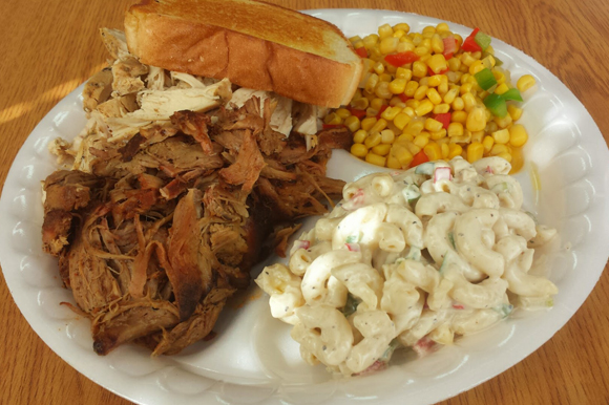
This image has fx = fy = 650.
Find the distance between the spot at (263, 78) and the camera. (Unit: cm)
~32.2 cm
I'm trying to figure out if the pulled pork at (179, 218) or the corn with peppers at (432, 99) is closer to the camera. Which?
the pulled pork
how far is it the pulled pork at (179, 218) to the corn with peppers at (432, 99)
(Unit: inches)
~5.8 in
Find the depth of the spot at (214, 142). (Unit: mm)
~277 mm
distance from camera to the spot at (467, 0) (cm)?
~45.1 cm
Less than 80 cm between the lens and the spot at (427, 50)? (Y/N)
Y
